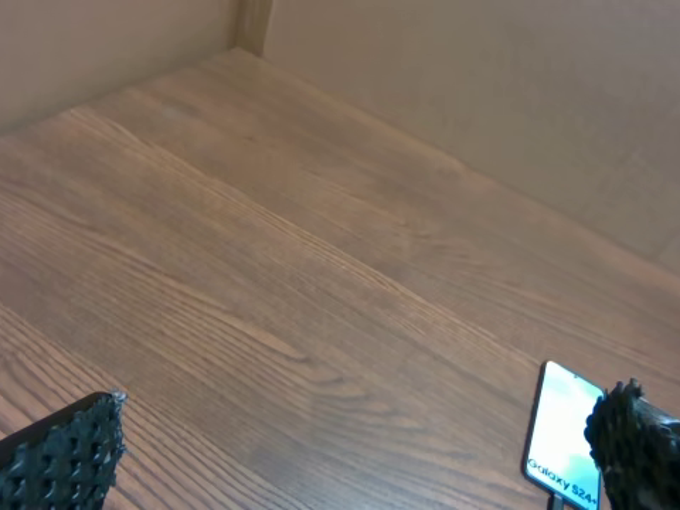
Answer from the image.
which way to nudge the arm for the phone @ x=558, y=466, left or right I'm going with right.
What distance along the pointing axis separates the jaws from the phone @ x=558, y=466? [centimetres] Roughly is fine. 24 cm forward.
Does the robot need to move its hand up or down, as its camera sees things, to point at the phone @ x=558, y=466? It has to go down to point at the phone @ x=558, y=466.
